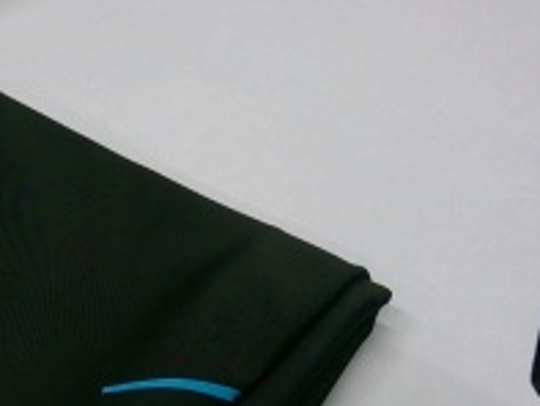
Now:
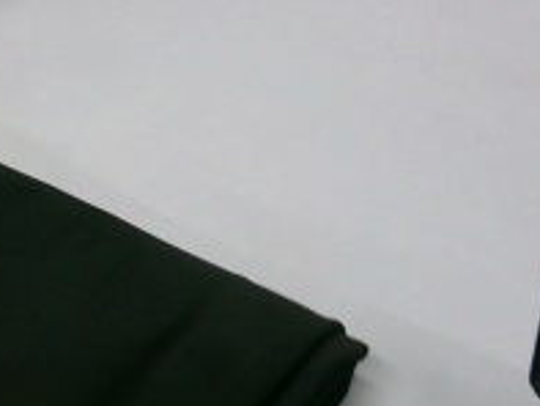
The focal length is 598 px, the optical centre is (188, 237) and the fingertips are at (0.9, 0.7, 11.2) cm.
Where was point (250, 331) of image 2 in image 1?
[288, 269]
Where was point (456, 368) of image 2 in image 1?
[468, 320]
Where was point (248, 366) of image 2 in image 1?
[287, 296]
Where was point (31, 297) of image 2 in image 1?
[83, 232]
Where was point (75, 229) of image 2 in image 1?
[123, 181]
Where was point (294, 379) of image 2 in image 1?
[328, 311]
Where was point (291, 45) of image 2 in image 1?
[318, 47]
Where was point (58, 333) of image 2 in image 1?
[110, 262]
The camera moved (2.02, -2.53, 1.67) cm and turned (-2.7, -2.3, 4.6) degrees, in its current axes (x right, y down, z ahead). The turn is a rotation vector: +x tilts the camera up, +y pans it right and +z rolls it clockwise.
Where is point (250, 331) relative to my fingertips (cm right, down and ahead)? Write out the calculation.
Match in image 1: (288, 269)
Lens distortion: small
With the camera's turn undone = (288, 269) rotated by (2.7, 2.3, -4.6) degrees = (314, 232)
Shift in y = 232 − 331 = -99 px
Pixels from centre = 232 − 237 = -5 px
Depth = (focal length × move down − pixels from centre × move ahead) ÷ shift = (598 × (-2.53) − (-5) × 1.67) ÷ (-99) = (-1512.94 − (-8.35)) ÷ (-99) = -1504.59 ÷ (-99) = 15.2 cm
Right of the camera = (x − centre x) × depth ÷ focal length = (250 − 188) × 15.2 ÷ 598 = 1.6 cm
Down from the camera = (y − centre y) × depth ÷ focal length = (331 − 237) × 15.2 ÷ 598 = 2.4 cm
Offset = (right, down, depth) − fingertips = (1.6, 2.4, 15.2) − (0.9, 0.7, 11.2) = (0.7, 1.7, 4.0) cm
Is that point where the fingertips would close? no
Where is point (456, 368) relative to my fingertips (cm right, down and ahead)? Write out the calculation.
Match in image 1: (468, 320)
Lens distortion: small
With the camera's turn undone = (468, 320) rotated by (2.7, 2.3, -4.6) degrees = (501, 269)
Shift in y = 269 − 368 = -99 px
Pixels from centre = 269 − 237 = 32 px
Depth = (focal length × move down − pixels from centre × move ahead) ÷ shift = (598 × (-2.53) − 32 × 1.67) ÷ (-99) = (-1512.94 − 53.44) ÷ (-99) = -1566.38 ÷ (-99) = 15.8 cm
Right of the camera = (x − centre x) × depth ÷ focal length = (456 − 188) × 15.8 ÷ 598 = 7.1 cm
Down from the camera = (y − centre y) × depth ÷ focal length = (368 − 237) × 15.8 ÷ 598 = 3.5 cm
Offset = (right, down, depth) − fingertips = (7.1, 3.5, 15.8) − (0.9, 0.7, 11.2) = (6.2, 2.8, 4.6) cm
Is that point where the fingertips would close? no
